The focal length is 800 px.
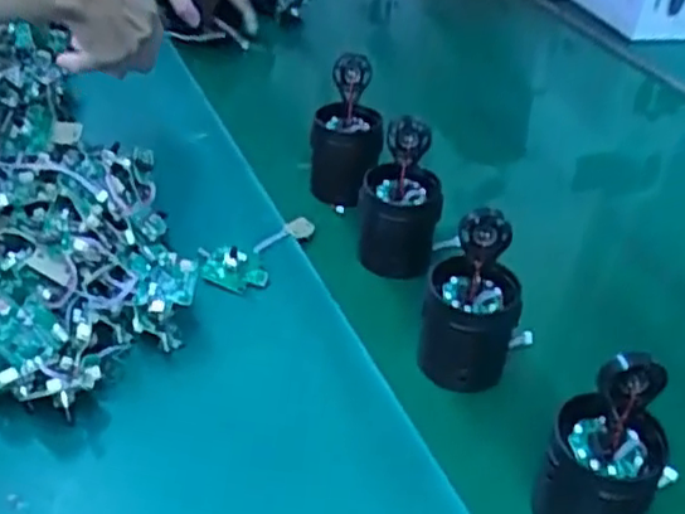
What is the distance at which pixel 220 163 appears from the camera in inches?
25.12

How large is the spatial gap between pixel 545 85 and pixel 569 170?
218mm

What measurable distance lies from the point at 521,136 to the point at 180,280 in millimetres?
766

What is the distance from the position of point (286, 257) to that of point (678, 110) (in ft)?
2.536

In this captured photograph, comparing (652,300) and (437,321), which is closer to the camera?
(437,321)

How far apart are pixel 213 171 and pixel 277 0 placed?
421 mm

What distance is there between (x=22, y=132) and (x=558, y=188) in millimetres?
949

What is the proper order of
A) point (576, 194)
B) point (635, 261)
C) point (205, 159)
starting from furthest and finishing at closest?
point (635, 261), point (576, 194), point (205, 159)

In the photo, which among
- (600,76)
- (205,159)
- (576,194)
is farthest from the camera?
(576,194)

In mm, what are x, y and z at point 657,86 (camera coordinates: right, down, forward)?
(406, -220, 1049)

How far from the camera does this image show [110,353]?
469 millimetres

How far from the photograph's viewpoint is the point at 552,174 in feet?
4.155

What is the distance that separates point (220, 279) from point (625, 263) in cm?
117.8

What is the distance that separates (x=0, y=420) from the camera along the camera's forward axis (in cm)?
44.6

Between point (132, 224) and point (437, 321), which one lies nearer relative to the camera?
point (437, 321)

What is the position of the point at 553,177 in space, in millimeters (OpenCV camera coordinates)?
(332, -126, 1277)

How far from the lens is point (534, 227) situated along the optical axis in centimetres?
142.5

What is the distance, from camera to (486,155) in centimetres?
118.3

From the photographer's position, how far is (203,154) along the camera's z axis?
0.655 m

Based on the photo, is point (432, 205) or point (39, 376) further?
point (432, 205)

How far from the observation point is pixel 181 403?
47.3cm

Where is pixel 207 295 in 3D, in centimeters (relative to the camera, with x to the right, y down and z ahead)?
(-9.2, 2.6, 54.6)

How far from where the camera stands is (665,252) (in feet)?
4.940
